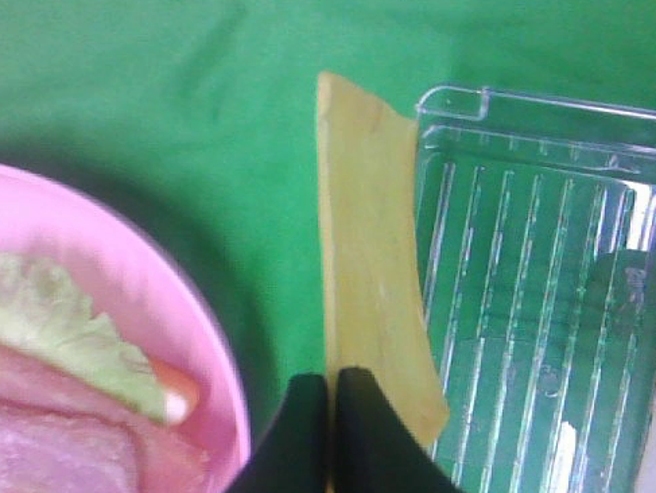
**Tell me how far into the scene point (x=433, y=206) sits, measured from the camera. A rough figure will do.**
26cm

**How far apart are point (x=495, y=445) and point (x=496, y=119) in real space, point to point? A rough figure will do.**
13cm

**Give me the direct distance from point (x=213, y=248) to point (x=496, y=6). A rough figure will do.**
14cm

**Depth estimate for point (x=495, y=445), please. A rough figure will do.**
26cm

